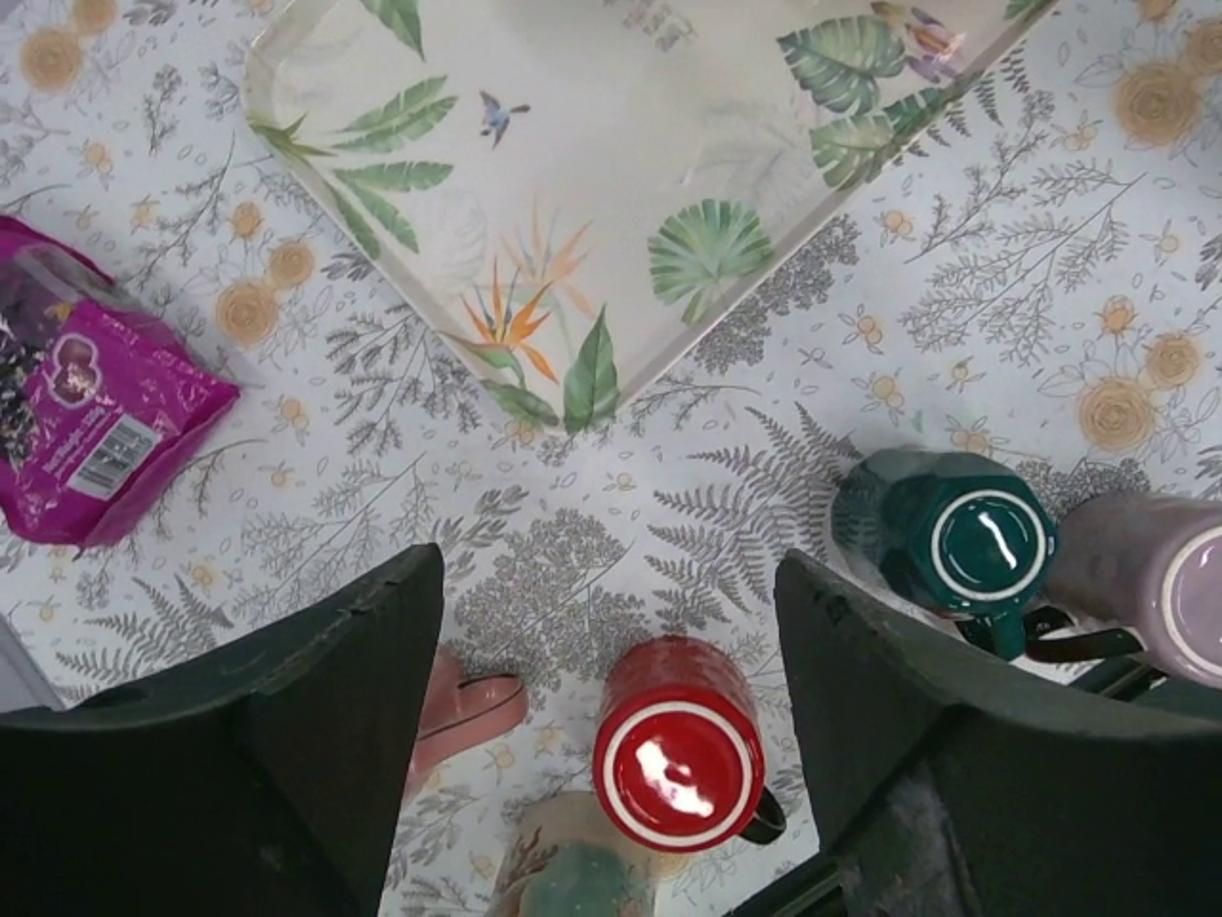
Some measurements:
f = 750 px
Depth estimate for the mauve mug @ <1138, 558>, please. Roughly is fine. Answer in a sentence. Measured from the camera, the mauve mug @ <1138, 558> is 34cm away.
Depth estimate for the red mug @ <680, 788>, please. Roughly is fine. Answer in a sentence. Measured from the camera, the red mug @ <680, 788> is 35cm away.
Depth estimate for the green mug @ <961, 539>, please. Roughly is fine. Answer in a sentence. Measured from the camera, the green mug @ <961, 539> is 31cm away.
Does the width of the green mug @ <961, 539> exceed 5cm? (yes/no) yes
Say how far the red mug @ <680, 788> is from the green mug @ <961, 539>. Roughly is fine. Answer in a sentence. The segment joining the red mug @ <680, 788> and the green mug @ <961, 539> has a length of 17cm.
